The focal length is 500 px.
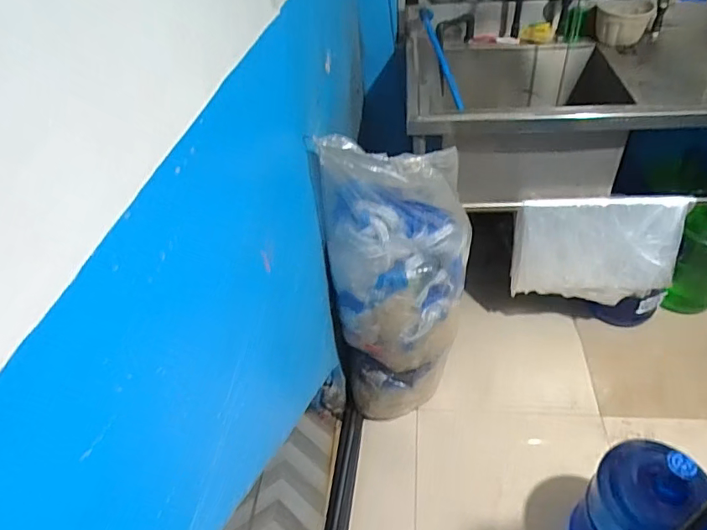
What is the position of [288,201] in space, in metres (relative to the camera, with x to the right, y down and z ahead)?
(-0.117, -0.117, 0.933)

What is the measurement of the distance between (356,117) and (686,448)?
56.32 inches

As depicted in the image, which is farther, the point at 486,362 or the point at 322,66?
the point at 486,362

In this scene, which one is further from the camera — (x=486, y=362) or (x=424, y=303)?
(x=486, y=362)

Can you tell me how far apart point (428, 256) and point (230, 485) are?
2.317 ft

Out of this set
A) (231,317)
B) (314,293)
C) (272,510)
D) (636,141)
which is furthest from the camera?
(636,141)

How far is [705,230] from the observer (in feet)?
5.25

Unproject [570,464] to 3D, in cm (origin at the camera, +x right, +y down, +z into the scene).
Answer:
(62.8, 57.5, 140.5)

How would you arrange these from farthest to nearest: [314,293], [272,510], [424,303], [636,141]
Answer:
[636,141], [272,510], [424,303], [314,293]

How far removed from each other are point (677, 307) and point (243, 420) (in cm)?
164.8

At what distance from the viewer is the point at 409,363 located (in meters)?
1.32

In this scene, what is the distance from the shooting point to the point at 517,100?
5.580ft

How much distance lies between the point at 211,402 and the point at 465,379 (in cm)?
129.2

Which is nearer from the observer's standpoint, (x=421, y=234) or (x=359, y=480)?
(x=421, y=234)

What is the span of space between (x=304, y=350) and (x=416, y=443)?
673 mm

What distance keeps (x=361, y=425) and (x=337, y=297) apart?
497 millimetres

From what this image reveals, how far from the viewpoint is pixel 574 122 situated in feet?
4.52

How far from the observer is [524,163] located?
1445 mm

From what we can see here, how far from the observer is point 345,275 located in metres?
1.23

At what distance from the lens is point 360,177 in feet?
3.48

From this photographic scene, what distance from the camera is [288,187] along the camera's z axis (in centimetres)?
94.2

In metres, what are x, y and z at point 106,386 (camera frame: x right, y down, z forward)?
(-0.200, 0.099, 0.425)

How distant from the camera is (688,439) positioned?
1433 millimetres
